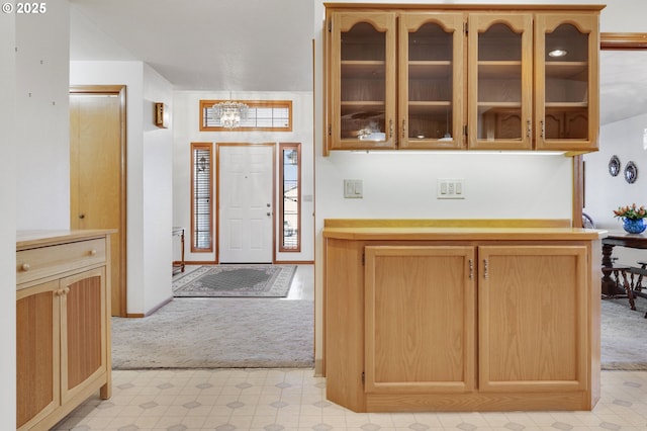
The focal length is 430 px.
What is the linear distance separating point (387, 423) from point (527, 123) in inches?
67.1

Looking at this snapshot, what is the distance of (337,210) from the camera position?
8.64ft

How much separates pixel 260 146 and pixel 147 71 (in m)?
3.18

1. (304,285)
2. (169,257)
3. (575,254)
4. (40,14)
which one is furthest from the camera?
(304,285)

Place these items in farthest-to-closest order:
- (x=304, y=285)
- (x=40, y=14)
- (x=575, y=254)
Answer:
(x=304, y=285)
(x=40, y=14)
(x=575, y=254)

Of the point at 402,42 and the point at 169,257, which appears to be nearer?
the point at 402,42

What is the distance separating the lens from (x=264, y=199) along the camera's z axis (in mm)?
7184

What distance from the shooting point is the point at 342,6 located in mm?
2326

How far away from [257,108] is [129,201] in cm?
361

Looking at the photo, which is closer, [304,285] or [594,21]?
[594,21]

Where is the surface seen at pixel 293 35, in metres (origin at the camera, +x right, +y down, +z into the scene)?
(-0.24, -1.44, 3.48)

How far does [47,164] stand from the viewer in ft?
8.56

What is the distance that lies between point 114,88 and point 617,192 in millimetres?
7551

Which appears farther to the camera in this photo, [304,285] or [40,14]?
[304,285]

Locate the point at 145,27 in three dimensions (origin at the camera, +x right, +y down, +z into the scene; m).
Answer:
(-1.33, -1.40, 3.25)

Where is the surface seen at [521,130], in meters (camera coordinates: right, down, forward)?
(1.08, -0.47, 2.37)

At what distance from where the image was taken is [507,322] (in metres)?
2.09

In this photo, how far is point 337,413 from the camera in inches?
84.0

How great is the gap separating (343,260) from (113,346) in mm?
2038

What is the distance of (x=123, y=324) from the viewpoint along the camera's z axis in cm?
376

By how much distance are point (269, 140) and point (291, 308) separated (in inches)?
141

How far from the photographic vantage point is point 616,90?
5.42 metres

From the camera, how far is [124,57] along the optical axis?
3.82 metres
